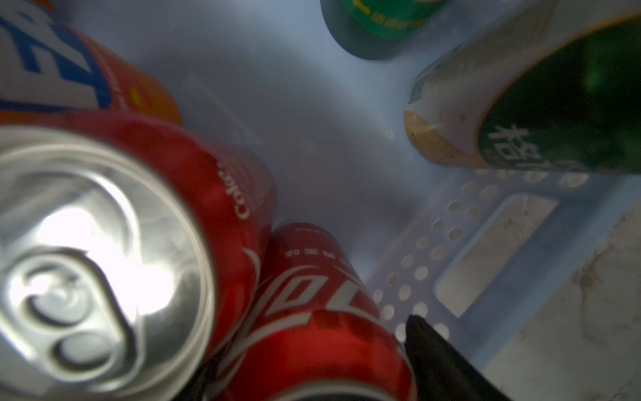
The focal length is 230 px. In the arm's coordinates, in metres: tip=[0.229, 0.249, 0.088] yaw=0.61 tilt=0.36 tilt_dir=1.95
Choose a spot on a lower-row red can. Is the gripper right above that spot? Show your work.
Lower-row red can: at (137, 213)
Where the gripper would land: (308, 262)
Error right in the picture: about -0.042 m
Error up in the picture: about 0.052 m
Picture right, in the arm's axes = (cos(yaw), sin(yaw)) = (cos(0.61), sin(0.61)) = (0.820, 0.573)
Picture up, in the arm's axes = (-sin(yaw), cos(yaw)) = (-0.573, 0.820)
Move = error right * picture right + error up * picture up = -0.042 * (0.820, 0.573) + 0.052 * (-0.573, 0.820) = (-0.064, 0.019) m
Goal = tip + move = (0.229, 0.249) + (-0.064, 0.019) = (0.165, 0.268) m
Distance to move = sqrt((-0.064)^2 + 0.019^2) = 0.067 m
Lined up (within 0.02 m)? 0.067 >= 0.02, so no
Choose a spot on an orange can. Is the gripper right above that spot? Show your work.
Orange can: at (61, 73)
Where the gripper would land: (308, 262)
Error right in the picture: about -0.073 m
Error up in the picture: about 0.085 m
Picture right, in the arm's axes = (cos(yaw), sin(yaw)) = (cos(0.61), sin(0.61)) = (0.820, 0.573)
Picture up, in the arm's axes = (-sin(yaw), cos(yaw)) = (-0.573, 0.820)
Move = error right * picture right + error up * picture up = -0.073 * (0.820, 0.573) + 0.085 * (-0.573, 0.820) = (-0.109, 0.028) m
Goal = tip + move = (0.229, 0.249) + (-0.109, 0.028) = (0.120, 0.277) m
Distance to move = sqrt((-0.109)^2 + 0.028^2) = 0.113 m
Lined up (within 0.02 m)? 0.113 >= 0.02, so no
